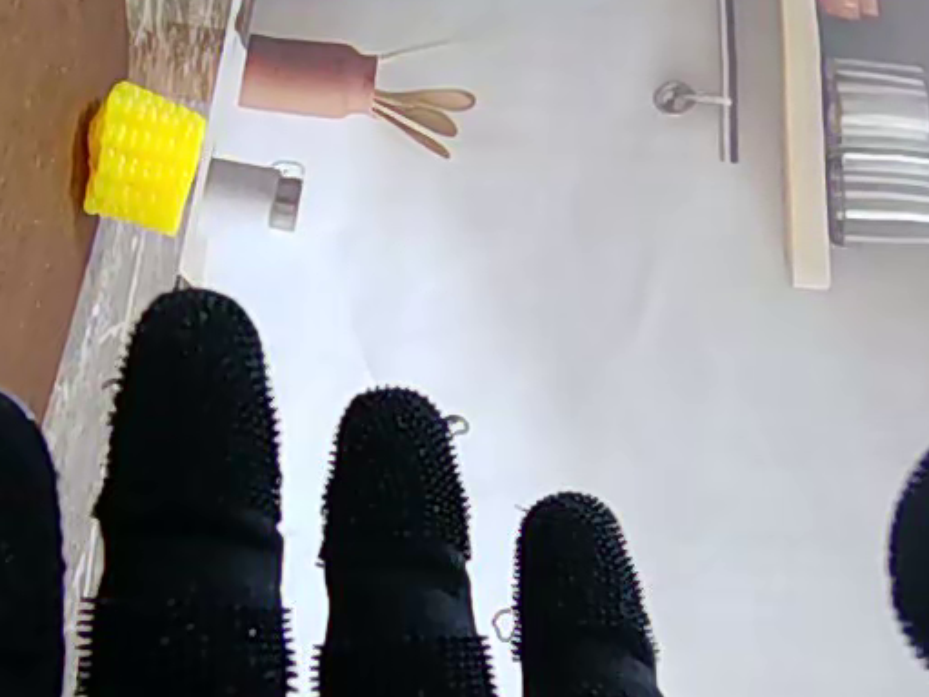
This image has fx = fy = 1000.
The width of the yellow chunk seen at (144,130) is 1.5 in.
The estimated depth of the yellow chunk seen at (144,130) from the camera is 13.6 in.
